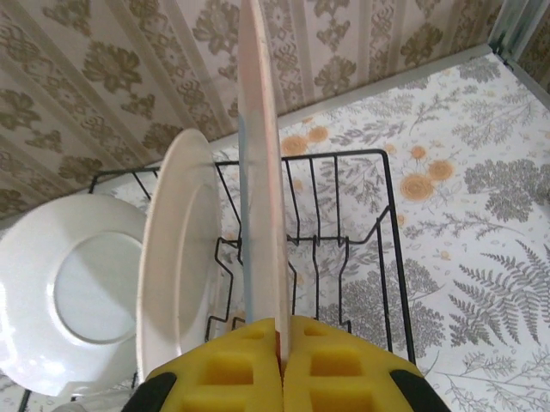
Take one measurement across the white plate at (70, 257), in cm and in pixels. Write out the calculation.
Actual size ≈ 18.6 cm
Opposite edges: (72, 196), (72, 394)
Size in the image = 394 - 196 = 198 px
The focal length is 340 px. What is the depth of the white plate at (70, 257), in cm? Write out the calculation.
Depth = focal length × actual size / size in the image = 340 × 18.6 / 198 = 31.9 cm
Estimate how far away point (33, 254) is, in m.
0.29
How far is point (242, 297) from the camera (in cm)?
41.0
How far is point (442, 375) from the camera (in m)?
0.34
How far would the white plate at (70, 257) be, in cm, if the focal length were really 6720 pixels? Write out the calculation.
Depth = focal length × actual size / size in the image = 6720 × 18.6 / 198 = 631.3 cm
